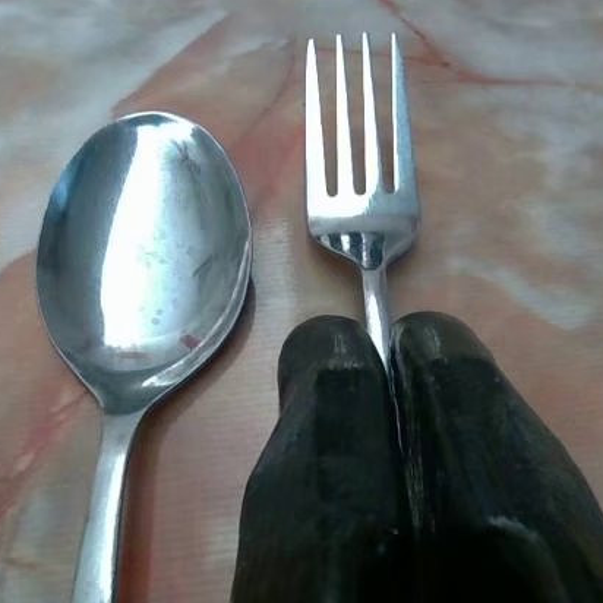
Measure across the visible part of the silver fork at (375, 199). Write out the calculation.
Physical size ≈ 2.5 cm
Edges: (306, 199), (417, 199)
Size in the image = 417 - 306 = 111 px
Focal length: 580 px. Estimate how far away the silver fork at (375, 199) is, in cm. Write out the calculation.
Distance from the camera = focal length × physical size / size in the image = 580 × 2.5 / 111 = 13.1 cm
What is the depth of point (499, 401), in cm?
7.5
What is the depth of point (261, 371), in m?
0.107
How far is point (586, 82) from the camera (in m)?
0.158
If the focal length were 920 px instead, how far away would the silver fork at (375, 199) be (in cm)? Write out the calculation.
Distance from the camera = focal length × physical size / size in the image = 920 × 2.5 / 111 = 20.7 cm
